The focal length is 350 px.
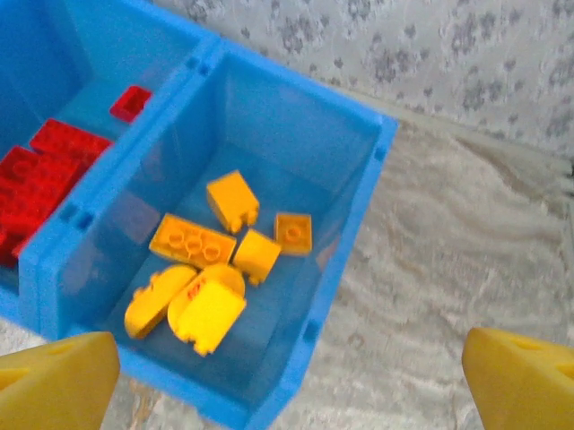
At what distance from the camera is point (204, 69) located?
258 millimetres

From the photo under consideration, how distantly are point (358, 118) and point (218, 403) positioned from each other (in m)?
0.22

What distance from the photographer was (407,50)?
1.263 feet

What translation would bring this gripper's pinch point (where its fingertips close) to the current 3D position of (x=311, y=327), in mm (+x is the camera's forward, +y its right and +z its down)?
(102, 12, 27)

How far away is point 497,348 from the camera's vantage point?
0.263 feet

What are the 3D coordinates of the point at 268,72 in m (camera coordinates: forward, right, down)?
(0.265, -0.015, -0.109)

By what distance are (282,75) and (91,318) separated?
0.749 ft

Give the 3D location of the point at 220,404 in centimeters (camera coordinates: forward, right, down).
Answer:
(22.1, -4.3, 12.0)

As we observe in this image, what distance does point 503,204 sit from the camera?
0.40 m

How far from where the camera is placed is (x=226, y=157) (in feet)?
1.15

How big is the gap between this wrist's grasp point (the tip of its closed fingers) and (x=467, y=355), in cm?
4.7

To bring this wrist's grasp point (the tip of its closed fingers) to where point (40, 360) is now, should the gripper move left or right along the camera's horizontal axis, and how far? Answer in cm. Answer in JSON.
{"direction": "left", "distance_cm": 5.4}

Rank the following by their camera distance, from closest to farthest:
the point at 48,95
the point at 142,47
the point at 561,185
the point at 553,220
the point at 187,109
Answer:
the point at 187,109
the point at 142,47
the point at 48,95
the point at 553,220
the point at 561,185

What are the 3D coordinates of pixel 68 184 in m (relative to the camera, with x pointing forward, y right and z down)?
(0.268, -0.169, -0.024)

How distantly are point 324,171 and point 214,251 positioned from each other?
127 millimetres

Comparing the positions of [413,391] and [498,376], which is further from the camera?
[413,391]

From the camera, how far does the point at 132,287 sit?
0.29 metres

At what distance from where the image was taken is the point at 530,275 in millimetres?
368

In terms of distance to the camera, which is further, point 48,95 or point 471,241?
point 471,241

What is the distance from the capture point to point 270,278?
0.31m

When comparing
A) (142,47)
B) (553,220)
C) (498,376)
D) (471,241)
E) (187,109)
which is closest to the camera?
(498,376)

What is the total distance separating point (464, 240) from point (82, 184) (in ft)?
1.16

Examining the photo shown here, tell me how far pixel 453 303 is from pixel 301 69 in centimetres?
32.0

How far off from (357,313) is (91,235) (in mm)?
226

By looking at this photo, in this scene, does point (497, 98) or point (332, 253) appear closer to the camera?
point (332, 253)

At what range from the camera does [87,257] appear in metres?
0.21

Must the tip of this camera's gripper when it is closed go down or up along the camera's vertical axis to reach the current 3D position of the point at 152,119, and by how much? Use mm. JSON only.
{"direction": "up", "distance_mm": 99}
